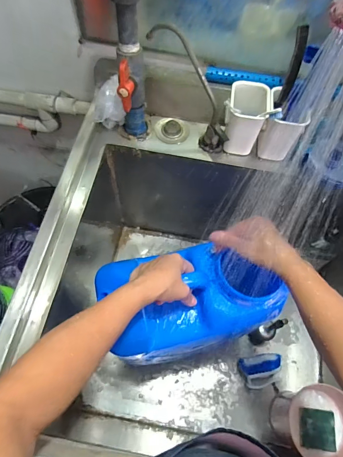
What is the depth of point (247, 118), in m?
0.57
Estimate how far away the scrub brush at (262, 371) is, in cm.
79.4
